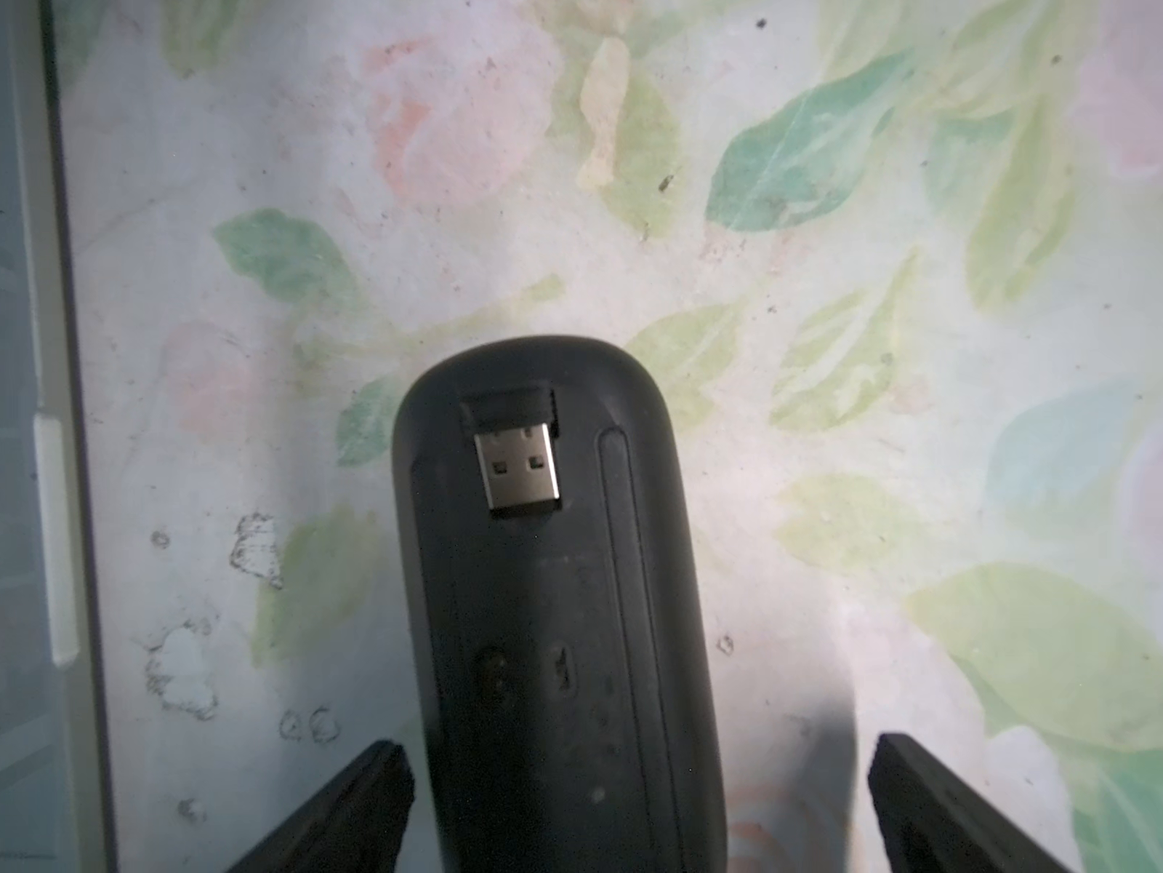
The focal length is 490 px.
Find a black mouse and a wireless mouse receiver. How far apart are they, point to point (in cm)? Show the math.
Black mouse: pixel (564, 642), depth ≈ 8.1 cm
Wireless mouse receiver: pixel (520, 468), depth ≈ 8.1 cm
Offset across the image ≈ 2.8 cm
Depth offset = 8.1 - 8.1 = 0.0 cm
Distance = sqrt(offset across the image^2 + depth offset^2) = sqrt(2.8^2 + 0.0^2) = 2.8 cm
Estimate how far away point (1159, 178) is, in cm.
9.7
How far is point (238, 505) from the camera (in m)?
0.112
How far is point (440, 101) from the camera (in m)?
0.107
